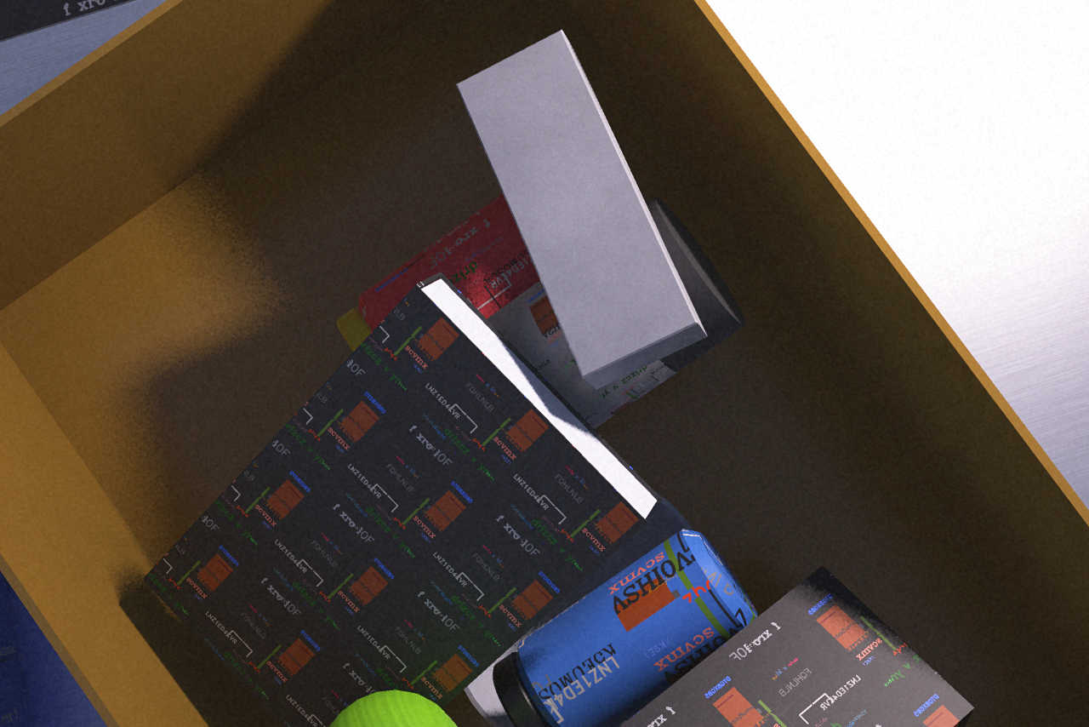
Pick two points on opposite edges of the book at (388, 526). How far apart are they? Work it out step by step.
True size ≈ 14.8 cm
Opposite edges: (288, 423), (508, 649)
Size in the image = √((508 - 288)² + (649 - 423)²) = 315 px
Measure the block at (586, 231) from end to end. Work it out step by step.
True size ≈ 16.1 cm
Opposite edges: (506, 58), (648, 364)
Size in the image = √((648 - 506)² + (364 - 58)²) = 337 px
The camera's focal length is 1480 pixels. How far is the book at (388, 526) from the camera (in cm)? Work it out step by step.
Distance from the camera = focal length · true size / size in the image = 1480 · 14.8 / 315 = 69.5 cm
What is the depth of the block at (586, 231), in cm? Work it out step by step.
Distance from the camera = focal length · true size / size in the image = 1480 · 16.1 / 337 = 70.7 cm
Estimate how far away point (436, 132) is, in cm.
88.1
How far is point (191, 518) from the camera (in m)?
0.86
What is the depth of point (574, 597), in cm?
84.6
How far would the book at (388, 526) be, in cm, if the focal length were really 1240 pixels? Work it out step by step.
Distance from the camera = focal length · true size / size in the image = 1240 · 14.8 / 315 = 58.3 cm
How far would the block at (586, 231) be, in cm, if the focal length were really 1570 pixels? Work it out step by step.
Distance from the camera = focal length · true size / size in the image = 1570 · 16.1 / 337 = 75.0 cm
